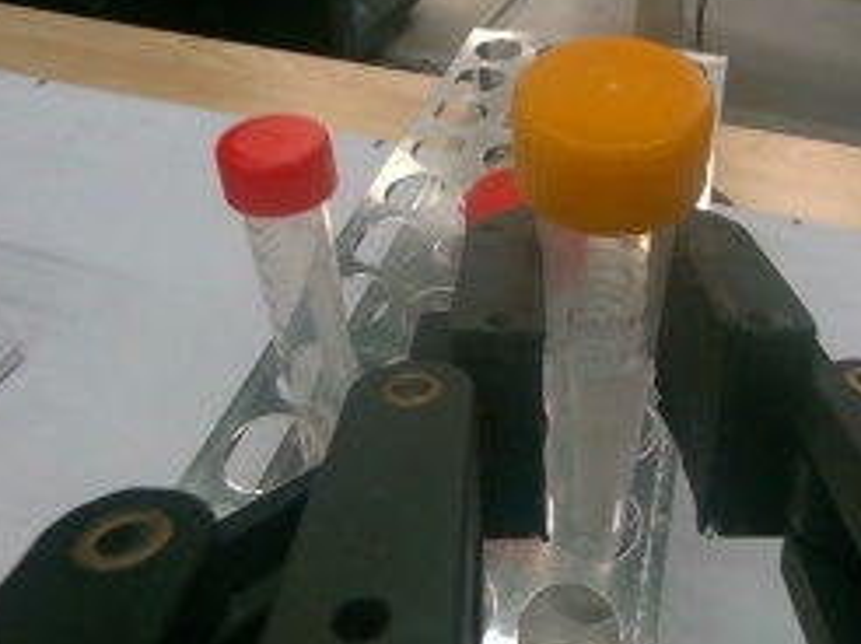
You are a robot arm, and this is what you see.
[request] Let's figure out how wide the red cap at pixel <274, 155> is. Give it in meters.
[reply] 0.020m
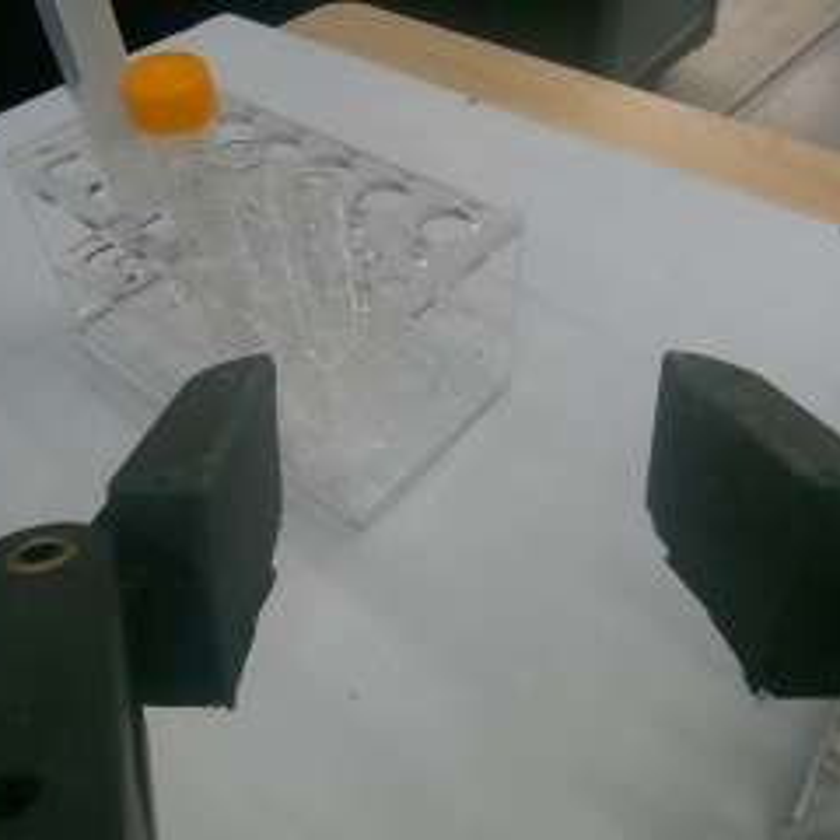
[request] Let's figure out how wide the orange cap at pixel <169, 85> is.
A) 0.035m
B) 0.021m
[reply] B) 0.021m
